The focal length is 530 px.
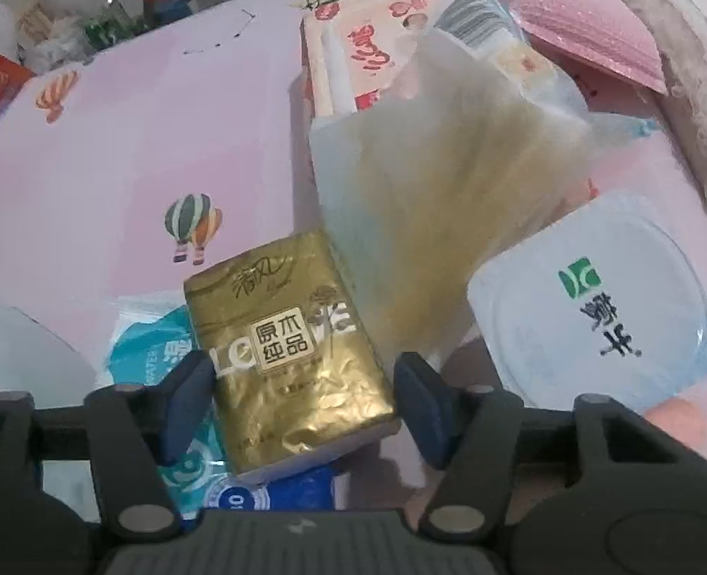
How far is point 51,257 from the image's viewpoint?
1.143ft

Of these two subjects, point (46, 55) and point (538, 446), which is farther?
point (46, 55)

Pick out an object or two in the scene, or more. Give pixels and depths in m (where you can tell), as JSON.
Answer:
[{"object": "crinkled clear bag", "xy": [442, 176]}, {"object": "pink mat", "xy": [124, 148], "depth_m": 0.398}, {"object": "red-white wipes pack", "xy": [364, 49]}, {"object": "blue-lidded yogurt cup", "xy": [597, 304]}, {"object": "gold tissue pack", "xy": [287, 346]}, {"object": "pink bubble mailer", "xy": [569, 14]}]

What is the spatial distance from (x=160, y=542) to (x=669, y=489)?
0.218 ft

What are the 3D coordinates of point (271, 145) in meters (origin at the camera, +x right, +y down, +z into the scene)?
(-0.056, -0.097, 0.351)

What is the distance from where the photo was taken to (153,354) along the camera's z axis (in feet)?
0.71

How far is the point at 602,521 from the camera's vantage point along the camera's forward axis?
5.7 cm

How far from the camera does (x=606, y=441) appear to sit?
0.08 metres

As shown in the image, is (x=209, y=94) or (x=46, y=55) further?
(x=46, y=55)

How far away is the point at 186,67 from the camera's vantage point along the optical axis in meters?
0.44

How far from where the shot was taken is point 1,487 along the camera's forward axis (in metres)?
0.05

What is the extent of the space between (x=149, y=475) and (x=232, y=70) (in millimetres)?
414

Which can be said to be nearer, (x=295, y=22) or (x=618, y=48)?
(x=618, y=48)

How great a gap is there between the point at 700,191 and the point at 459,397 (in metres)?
0.18

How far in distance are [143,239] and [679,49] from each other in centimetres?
34.9

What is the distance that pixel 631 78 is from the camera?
0.714 ft

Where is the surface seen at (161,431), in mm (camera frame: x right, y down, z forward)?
(-36, 28, 93)

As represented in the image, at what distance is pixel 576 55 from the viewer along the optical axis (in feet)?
0.70
